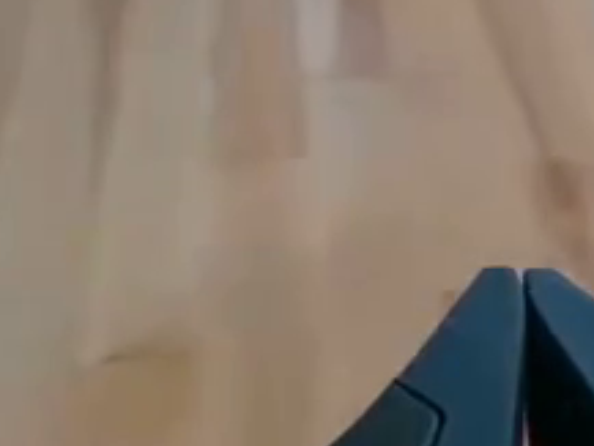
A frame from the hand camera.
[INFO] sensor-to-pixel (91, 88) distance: 44 centimeters
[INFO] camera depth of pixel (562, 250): 34 centimeters
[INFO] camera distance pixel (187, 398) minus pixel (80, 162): -8 centimeters
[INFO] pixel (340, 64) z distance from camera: 43 centimeters
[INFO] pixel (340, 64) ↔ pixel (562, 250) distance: 15 centimeters
